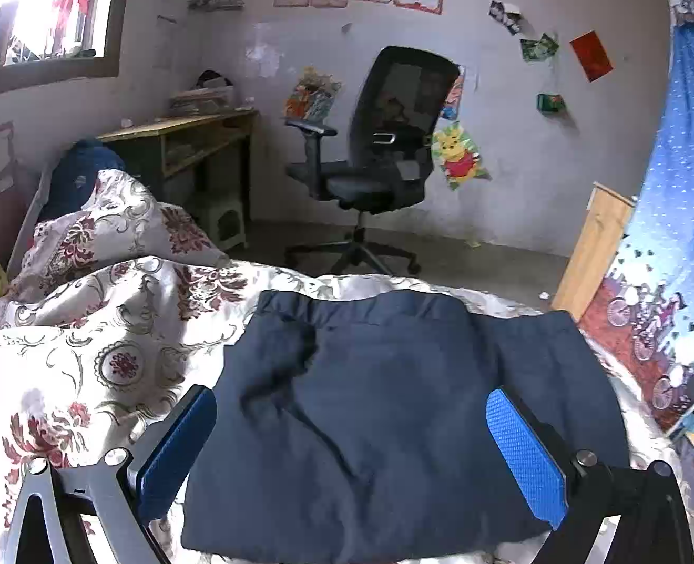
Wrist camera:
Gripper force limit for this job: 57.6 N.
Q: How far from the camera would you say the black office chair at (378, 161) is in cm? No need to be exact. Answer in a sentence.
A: The black office chair at (378, 161) sits about 100 cm away.
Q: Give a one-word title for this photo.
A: Bedroom
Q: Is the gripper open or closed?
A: It is open.
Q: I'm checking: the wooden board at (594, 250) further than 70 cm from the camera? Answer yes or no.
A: Yes
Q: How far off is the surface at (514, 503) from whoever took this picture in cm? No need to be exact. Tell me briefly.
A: Depth: 21 cm.
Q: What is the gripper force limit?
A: The gripper force limit is 57.6 N.
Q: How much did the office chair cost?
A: Can't tell from the photo.
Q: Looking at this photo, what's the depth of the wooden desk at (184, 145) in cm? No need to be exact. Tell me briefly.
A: About 91 cm.
